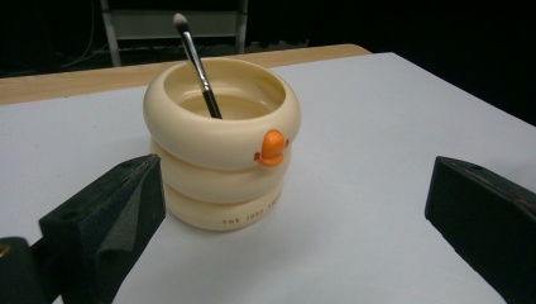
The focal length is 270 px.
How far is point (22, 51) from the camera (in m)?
1.269
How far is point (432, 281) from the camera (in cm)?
20.5
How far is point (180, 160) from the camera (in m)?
0.166
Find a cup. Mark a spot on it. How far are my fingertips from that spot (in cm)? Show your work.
Where the fingertips would meet: at (293, 168), depth ≈ 11.2 cm
Cup: at (221, 143), depth ≈ 14.9 cm
Ahead = object depth − fingertip depth = 14.9 − 11.2 = 3.7 cm
Right of the fingertips ≈ -3.5 cm
Down from the fingertips ≈ -1.1 cm
Total distance = √(ahead² + right² + down²) = √(3.7² + (-3.5)² + (-1.1)²) = 5.2 cm
